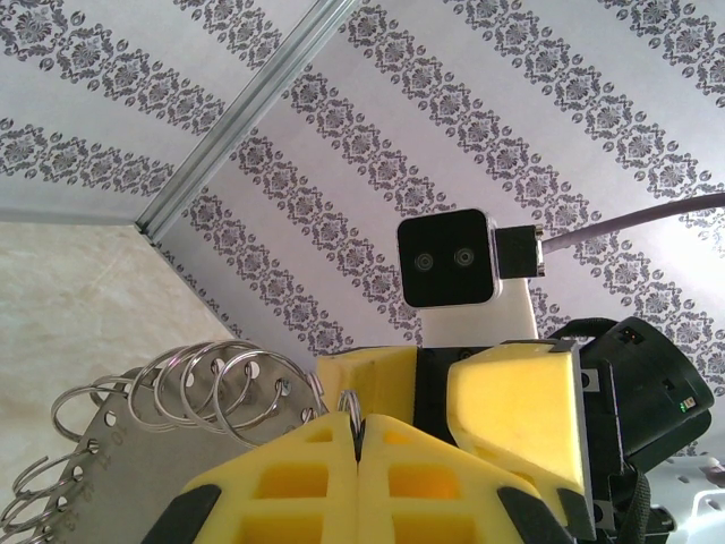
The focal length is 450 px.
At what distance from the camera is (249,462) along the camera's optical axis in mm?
71

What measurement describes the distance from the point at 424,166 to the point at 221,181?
0.343m

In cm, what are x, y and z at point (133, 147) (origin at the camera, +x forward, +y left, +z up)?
(62.2, 31.2, 18.0)

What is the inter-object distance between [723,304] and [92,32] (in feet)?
2.803

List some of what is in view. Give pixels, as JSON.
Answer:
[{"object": "keyring", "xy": [162, 426]}]

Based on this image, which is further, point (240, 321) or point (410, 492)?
point (240, 321)

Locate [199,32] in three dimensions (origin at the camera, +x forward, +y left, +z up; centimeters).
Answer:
(55.4, 19.4, 30.5)

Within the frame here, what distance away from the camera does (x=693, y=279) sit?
62.4 cm

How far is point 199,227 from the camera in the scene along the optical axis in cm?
77.5

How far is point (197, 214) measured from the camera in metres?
0.775

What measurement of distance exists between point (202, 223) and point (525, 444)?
74.9 centimetres

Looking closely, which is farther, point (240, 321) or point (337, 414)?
point (240, 321)

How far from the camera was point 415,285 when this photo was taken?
20.3cm

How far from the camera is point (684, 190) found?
617mm

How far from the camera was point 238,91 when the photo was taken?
70.4 centimetres

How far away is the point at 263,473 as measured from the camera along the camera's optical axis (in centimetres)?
7.0

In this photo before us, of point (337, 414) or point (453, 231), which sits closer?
point (337, 414)

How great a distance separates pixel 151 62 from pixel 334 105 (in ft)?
0.911
